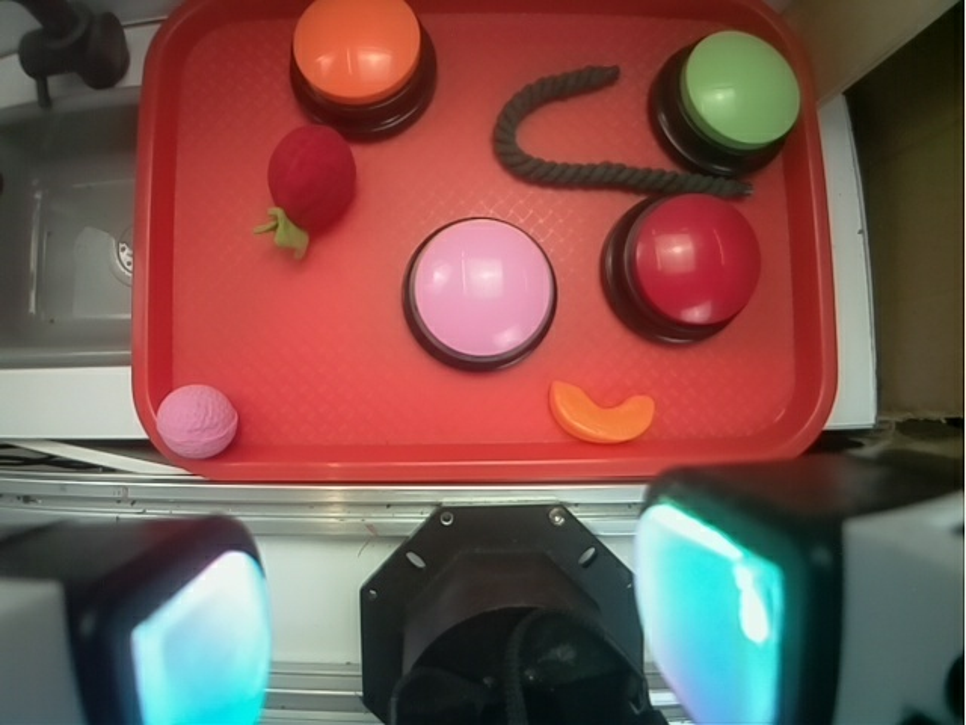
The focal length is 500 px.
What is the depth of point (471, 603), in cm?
21.3
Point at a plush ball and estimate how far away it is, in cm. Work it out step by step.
Pixel: (196, 414)
Edge pixels: (157, 422), (237, 422)
Size in the image = 237 - 157 = 80 px
Physical size ~ 4.2 cm
Distance = focal length * physical size / size in the image = 500 * 4.2 / 80 = 26.2 cm
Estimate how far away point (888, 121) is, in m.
0.305
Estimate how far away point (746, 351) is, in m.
0.295
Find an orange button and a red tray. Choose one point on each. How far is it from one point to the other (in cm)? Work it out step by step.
Orange button: at (353, 46), depth ~ 26.0 cm
Red tray: at (307, 343), depth ~ 28.9 cm
Offset in the image plane ~ 16.3 cm
Depth offset = 28.9 - 26.0 = 2.9 cm
Distance = sqrt(offset in the image plane**2 + depth offset**2) = sqrt(16.3**2 + 2.9**2) = 16.6 cm
